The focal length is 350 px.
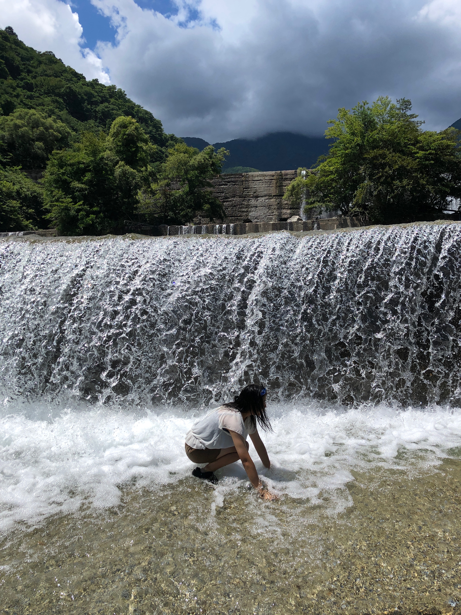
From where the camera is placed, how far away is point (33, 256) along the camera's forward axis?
486 centimetres

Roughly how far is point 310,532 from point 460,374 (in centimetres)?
294

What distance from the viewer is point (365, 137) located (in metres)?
9.74

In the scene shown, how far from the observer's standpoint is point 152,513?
2061mm

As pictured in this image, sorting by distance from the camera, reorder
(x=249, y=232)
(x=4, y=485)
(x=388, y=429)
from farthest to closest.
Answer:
(x=249, y=232)
(x=388, y=429)
(x=4, y=485)

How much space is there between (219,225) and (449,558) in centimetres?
861

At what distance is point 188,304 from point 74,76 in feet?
148

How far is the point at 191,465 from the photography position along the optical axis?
8.70 ft

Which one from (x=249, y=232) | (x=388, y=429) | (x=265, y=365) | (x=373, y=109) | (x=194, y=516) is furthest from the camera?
(x=373, y=109)

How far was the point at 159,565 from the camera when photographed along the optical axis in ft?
5.36

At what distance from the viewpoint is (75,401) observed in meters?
3.95

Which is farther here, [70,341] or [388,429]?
[70,341]

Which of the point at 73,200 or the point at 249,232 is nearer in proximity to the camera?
the point at 249,232

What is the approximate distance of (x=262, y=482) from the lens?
2.34 m

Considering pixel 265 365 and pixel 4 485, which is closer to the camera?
pixel 4 485

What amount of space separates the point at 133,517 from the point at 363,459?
1.76 m

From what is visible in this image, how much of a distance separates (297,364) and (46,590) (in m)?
2.97

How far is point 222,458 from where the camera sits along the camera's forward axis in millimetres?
2371

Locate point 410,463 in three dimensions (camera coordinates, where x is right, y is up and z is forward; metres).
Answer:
(1.37, -1.18, 2.62)

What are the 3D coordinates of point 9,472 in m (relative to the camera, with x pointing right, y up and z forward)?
(-1.68, -1.25, 2.61)

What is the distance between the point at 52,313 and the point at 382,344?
402 centimetres

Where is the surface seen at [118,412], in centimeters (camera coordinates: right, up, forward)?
(-122, -114, 378)

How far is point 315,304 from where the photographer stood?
409 cm
